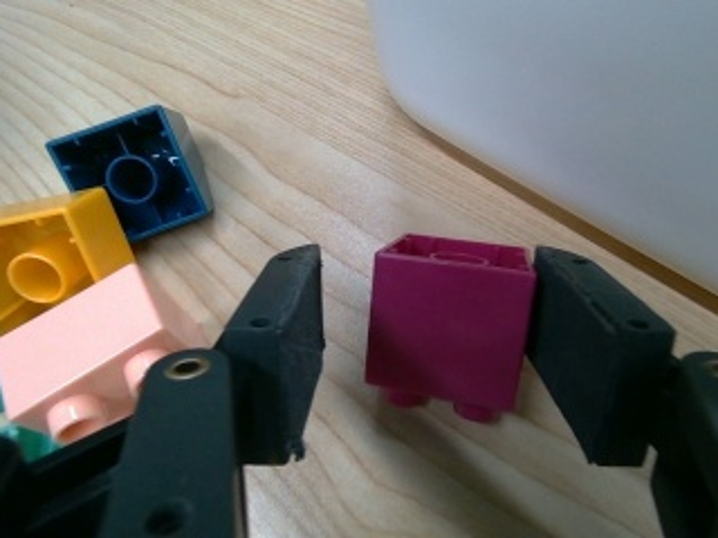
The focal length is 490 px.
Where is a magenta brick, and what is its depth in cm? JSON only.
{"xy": [452, 285], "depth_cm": 8.4}
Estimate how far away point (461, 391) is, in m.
0.10
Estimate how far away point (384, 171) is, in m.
0.15
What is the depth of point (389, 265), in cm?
8.5
